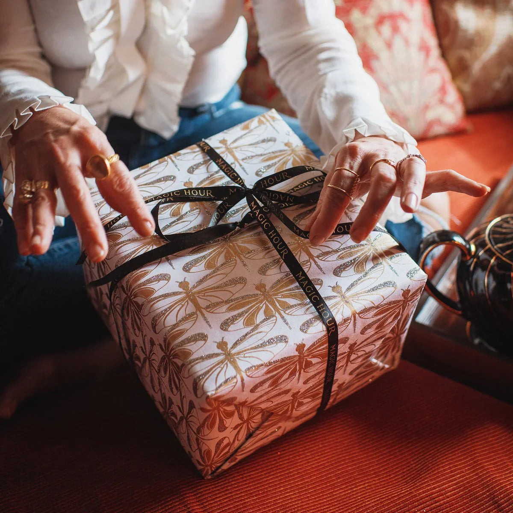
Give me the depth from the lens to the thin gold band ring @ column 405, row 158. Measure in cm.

60.3

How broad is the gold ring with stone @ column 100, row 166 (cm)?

2.0

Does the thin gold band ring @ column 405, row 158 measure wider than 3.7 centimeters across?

no

